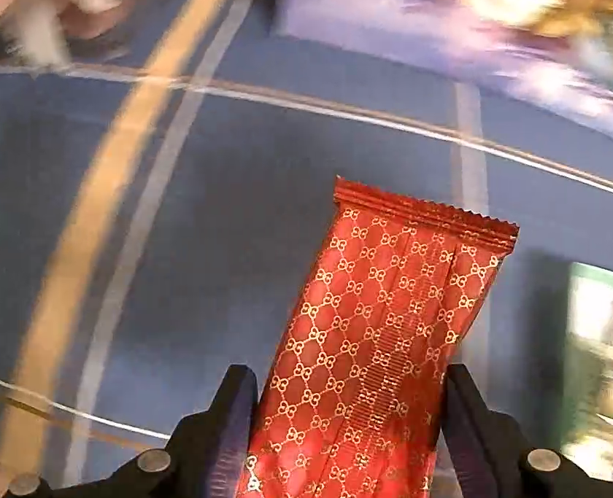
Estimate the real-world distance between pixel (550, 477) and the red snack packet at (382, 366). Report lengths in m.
Close to 0.056 metres.
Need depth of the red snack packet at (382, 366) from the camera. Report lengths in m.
The depth is 0.113 metres.
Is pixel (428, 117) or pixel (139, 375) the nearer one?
Pixel (139, 375) is closer.
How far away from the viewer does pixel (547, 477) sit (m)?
Depth: 0.064 metres.
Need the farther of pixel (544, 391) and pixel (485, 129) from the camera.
Pixel (485, 129) is further away.
